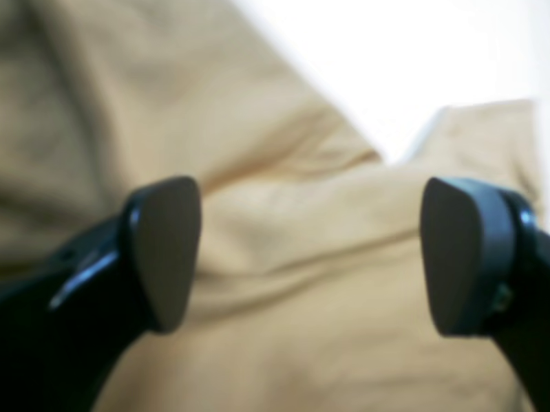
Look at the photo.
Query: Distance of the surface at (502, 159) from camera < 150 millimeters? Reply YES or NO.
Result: NO
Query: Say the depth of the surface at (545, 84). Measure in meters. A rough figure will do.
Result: 0.44 meters
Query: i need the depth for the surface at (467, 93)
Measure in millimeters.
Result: 332 millimeters
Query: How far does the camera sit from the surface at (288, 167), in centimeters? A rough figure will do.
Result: 22 centimeters
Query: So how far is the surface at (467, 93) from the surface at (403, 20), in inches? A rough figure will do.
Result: 4 inches
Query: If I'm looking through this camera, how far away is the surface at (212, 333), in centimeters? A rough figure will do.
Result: 19 centimeters
